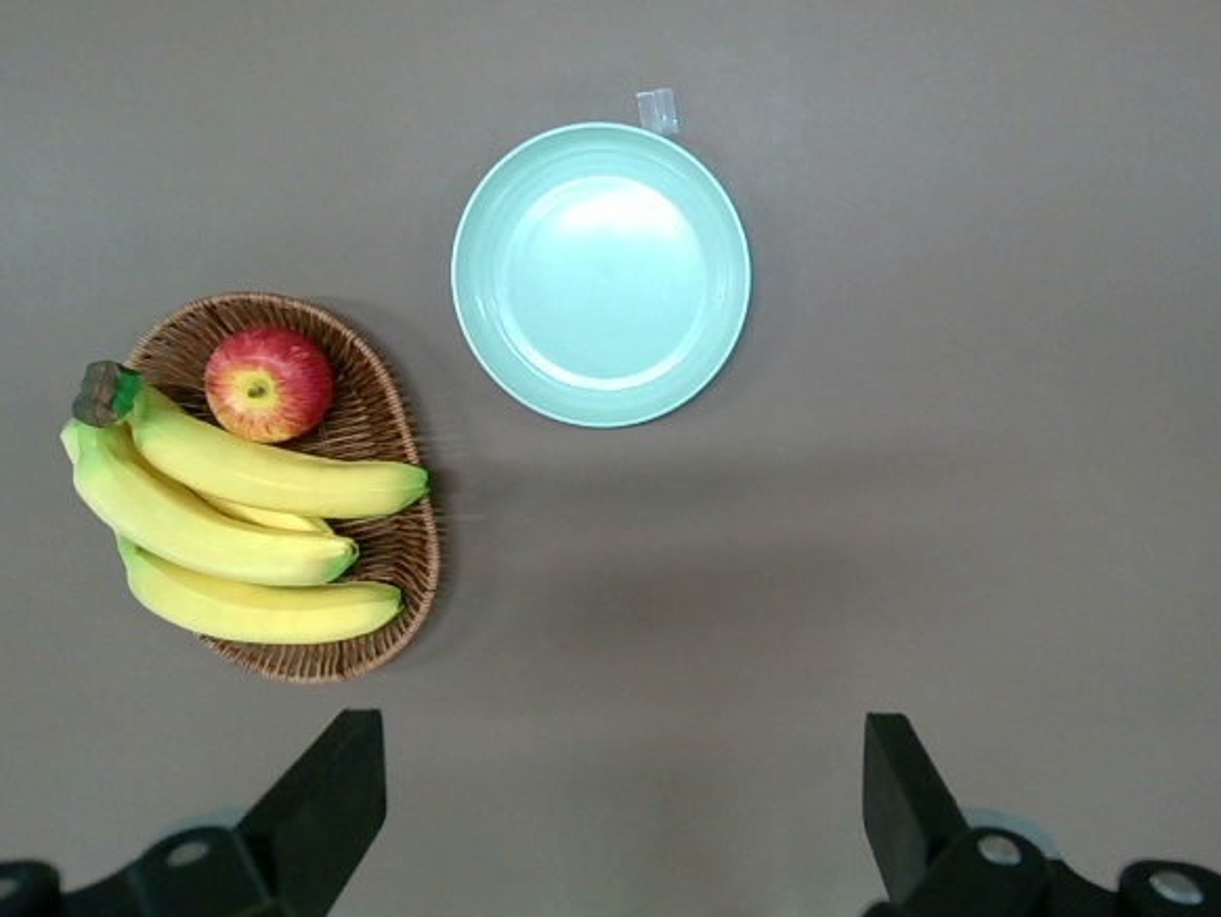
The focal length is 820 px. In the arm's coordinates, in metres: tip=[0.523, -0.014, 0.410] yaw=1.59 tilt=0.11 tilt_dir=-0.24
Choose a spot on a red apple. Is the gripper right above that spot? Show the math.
Red apple: pixel (267, 376)
Spot straight below the gripper: (679, 400)
Gap right in the picture ~ -0.258 m
Gap up in the picture ~ 0.025 m
Picture right, in the arm's axes = (cos(yaw), sin(yaw)) = (cos(1.59), sin(1.59)) = (-0.019, 1.000)
Picture up, in the arm's axes = (-sin(yaw), cos(yaw)) = (-1.000, -0.019)
Move = gap right * picture right + gap up * picture up = -0.258 * (-0.019, 1.000) + 0.025 * (-1.000, -0.019) = (-0.020, -0.258) m
Target = tip + move = (0.523, -0.014) + (-0.020, -0.258) = (0.503, -0.272) m
Length of the move = sqrt((-0.020)**2 + (-0.258)**2) = 0.259 m
Lined up (within 0.02 m)? 0.259 >= 0.02, so no
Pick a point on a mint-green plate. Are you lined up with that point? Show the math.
Mint-green plate: pixel (598, 254)
Spot straight below the gripper: (679, 400)
Gap right in the picture ~ -0.053 m
Gap up in the picture ~ 0.097 m
Picture right, in the arm's axes = (cos(yaw), sin(yaw)) = (cos(1.59), sin(1.59)) = (-0.019, 1.000)
Picture up, in the arm's axes = (-sin(yaw), cos(yaw)) = (-1.000, -0.019)
Move = gap right * picture right + gap up * picture up = -0.053 * (-0.019, 1.000) + 0.097 * (-1.000, -0.019) = (-0.096, -0.055) m
Target = tip + move = (0.523, -0.014) + (-0.096, -0.055) = (0.427, -0.069) m
Length of the move = sqrt((-0.096)**2 + (-0.055)**2) = 0.111 m
Lined up (within 0.02 m)? 0.111 >= 0.02, so no
